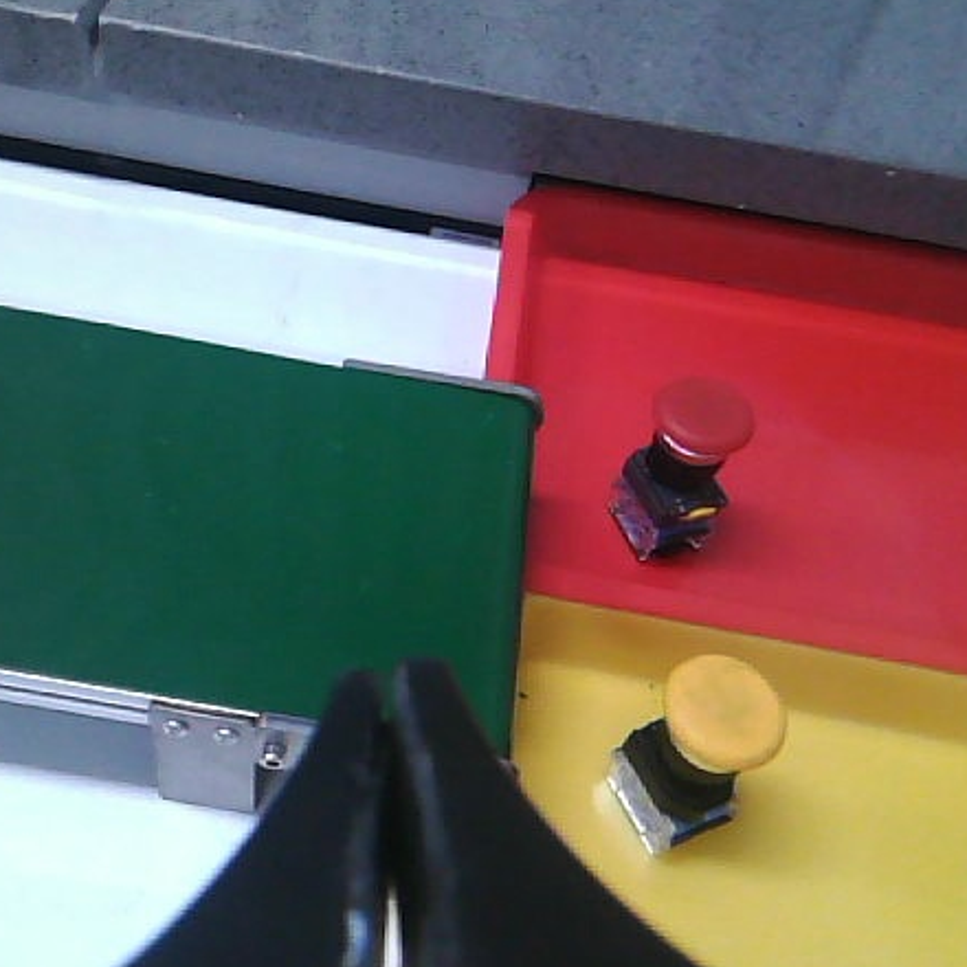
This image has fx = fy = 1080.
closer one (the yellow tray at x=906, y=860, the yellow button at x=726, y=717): the yellow button
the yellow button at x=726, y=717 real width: 36 mm
